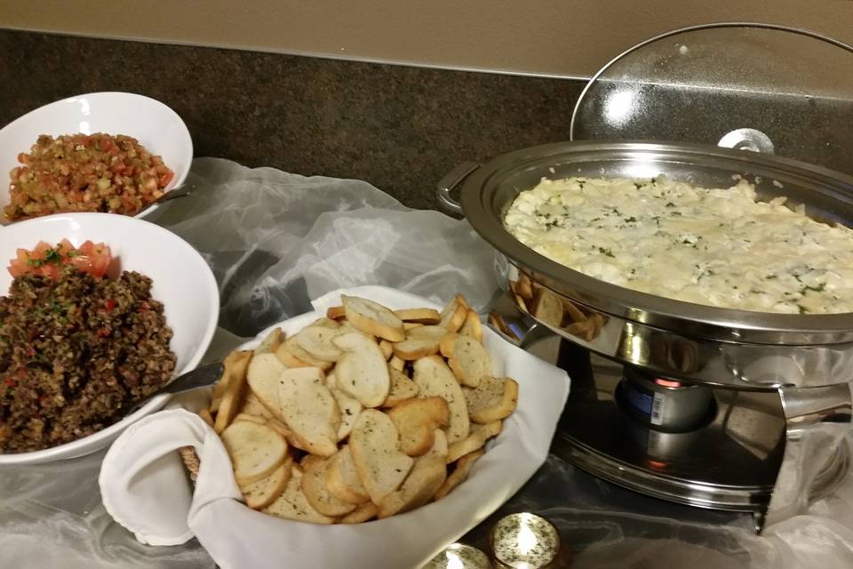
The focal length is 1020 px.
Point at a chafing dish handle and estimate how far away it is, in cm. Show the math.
Location: (451, 185)
Edges: (443, 208), (466, 162)
Span in the image = √((466 - 443)² + (208 - 162)²) = 51 px
Physical span ≈ 4.1 cm
Depth = focal length · physical span / span in the image = 1020 · 4.1 / 51 = 82.0 cm
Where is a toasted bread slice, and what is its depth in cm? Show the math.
Location: (378, 454)
Edges: (368, 409), (386, 495)
Span in the image = √((386 - 368)² + (495 - 409)²) = 88 px
Physical span ≈ 6.3 cm
Depth = focal length · physical span / span in the image = 1020 · 6.3 / 88 = 73.0 cm
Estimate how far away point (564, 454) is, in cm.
80.9
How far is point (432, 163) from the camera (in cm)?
113.2
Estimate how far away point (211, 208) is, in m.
1.078
